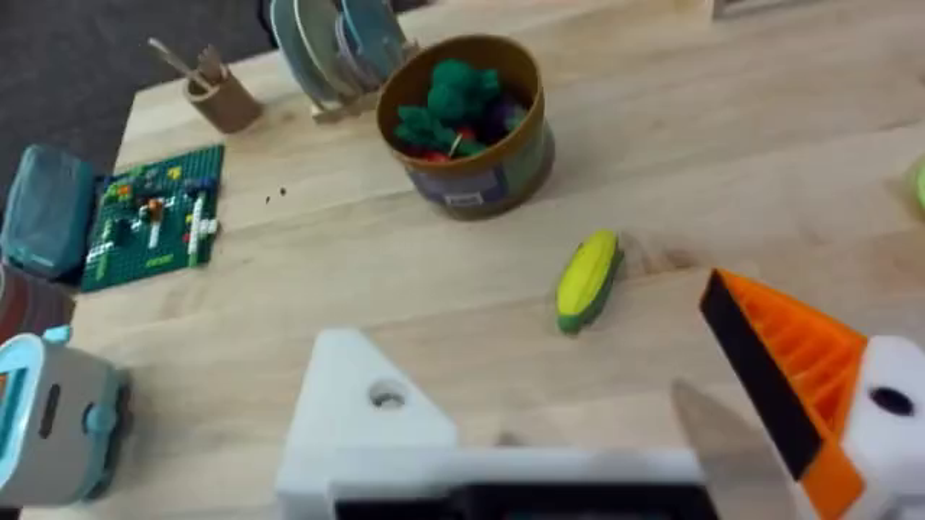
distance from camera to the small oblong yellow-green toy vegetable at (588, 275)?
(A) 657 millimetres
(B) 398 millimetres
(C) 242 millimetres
(B) 398 millimetres
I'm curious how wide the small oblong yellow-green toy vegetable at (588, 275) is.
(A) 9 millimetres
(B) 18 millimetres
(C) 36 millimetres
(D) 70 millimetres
(C) 36 millimetres
